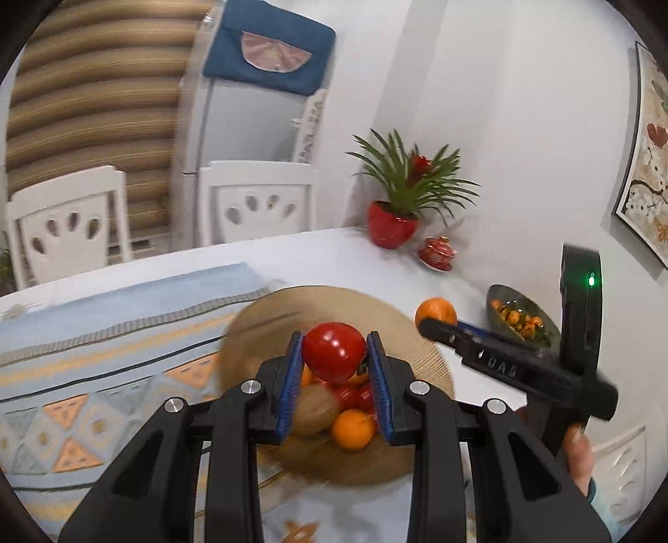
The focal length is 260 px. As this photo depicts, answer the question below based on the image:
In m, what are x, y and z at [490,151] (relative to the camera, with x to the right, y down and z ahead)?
(0.449, -0.356, 0.585)

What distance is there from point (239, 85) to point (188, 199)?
52.6 centimetres

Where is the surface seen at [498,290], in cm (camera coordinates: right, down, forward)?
(43.7, 3.9, 59.1)

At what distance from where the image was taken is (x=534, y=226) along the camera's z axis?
54.8 cm

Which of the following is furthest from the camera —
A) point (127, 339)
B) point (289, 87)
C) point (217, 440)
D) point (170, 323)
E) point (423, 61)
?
point (289, 87)

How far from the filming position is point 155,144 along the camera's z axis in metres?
1.14

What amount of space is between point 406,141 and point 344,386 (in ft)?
2.56

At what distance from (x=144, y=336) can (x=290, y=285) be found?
28.6 centimetres

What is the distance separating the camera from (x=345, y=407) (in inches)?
10.49

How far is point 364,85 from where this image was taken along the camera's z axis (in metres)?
0.62

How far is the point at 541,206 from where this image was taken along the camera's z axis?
51.8 cm

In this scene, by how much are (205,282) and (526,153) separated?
0.84 m

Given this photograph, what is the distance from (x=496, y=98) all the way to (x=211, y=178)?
0.82 meters

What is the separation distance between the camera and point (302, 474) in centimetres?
16.8

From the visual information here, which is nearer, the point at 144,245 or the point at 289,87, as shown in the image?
the point at 289,87

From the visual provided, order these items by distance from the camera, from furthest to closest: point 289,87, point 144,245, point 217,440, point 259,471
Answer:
point 144,245 → point 289,87 → point 259,471 → point 217,440

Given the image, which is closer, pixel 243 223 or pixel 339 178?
pixel 243 223

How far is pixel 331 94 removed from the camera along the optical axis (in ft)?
2.36

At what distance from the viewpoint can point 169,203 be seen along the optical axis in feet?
4.39

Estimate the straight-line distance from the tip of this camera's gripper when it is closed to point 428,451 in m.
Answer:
0.08

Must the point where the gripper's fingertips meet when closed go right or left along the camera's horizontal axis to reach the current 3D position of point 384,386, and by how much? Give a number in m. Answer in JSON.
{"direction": "right", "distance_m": 0.018}

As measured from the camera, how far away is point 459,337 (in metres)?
0.17

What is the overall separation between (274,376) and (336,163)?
79.2 cm

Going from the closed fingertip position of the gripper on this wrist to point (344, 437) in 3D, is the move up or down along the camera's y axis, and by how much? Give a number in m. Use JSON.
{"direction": "down", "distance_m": 0.135}

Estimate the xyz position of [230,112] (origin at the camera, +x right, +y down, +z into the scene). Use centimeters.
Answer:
(-41.9, -65.4, 83.0)

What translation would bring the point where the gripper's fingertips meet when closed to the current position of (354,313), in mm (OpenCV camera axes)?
(29, 21, 246)

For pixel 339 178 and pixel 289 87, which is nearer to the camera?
pixel 339 178
